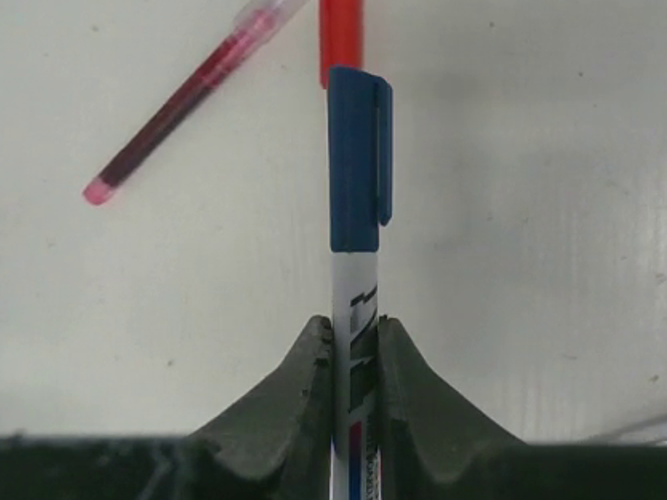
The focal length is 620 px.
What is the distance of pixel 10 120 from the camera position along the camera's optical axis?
11.47 inches

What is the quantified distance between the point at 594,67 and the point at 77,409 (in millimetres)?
264

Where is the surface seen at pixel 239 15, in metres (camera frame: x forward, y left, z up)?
(0.236, 0.035, 0.088)

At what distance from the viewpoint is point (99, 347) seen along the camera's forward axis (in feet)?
0.940

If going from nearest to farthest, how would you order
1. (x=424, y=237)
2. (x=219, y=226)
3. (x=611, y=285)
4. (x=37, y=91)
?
(x=611, y=285) < (x=424, y=237) < (x=219, y=226) < (x=37, y=91)

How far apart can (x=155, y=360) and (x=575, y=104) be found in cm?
19.8

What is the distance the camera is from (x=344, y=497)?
0.428 feet

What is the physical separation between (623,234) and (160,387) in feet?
0.650

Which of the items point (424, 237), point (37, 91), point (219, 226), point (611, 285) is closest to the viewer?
point (611, 285)

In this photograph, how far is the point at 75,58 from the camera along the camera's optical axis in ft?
0.893

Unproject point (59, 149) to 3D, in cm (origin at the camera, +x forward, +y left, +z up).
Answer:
(28.2, 12.1, 4.5)

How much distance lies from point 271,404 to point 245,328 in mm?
166

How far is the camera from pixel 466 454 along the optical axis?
2.78 inches

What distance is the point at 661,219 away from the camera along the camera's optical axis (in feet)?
0.622

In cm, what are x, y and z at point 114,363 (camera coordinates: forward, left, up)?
(28.5, 9.9, -5.1)

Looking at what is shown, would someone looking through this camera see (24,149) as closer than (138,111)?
No

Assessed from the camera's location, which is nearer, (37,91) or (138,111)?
(138,111)

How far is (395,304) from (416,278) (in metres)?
0.013

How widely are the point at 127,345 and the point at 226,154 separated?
0.100 m

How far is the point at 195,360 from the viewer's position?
10.49 inches

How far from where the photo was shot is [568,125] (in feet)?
0.648

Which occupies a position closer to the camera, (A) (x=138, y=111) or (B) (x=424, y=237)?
(B) (x=424, y=237)

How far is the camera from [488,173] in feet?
0.686
